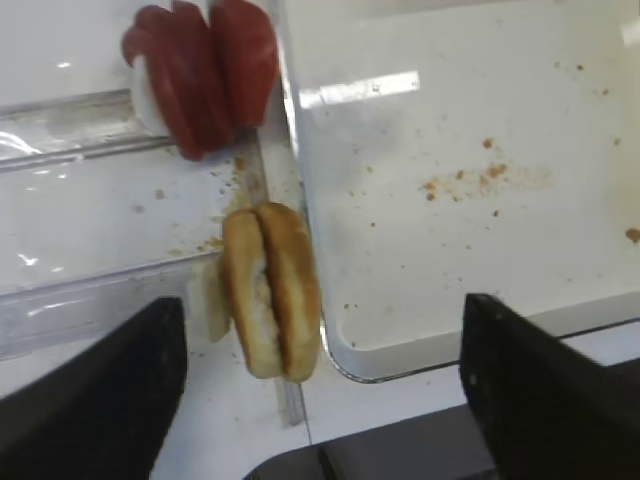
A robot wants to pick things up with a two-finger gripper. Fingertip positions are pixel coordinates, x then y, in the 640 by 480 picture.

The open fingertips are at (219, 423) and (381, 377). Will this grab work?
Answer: No

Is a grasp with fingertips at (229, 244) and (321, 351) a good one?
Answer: No

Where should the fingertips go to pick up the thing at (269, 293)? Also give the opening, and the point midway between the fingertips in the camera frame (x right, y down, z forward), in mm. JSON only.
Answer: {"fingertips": [[211, 305], [337, 280]], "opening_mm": 61, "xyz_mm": [-22, 36, 234]}

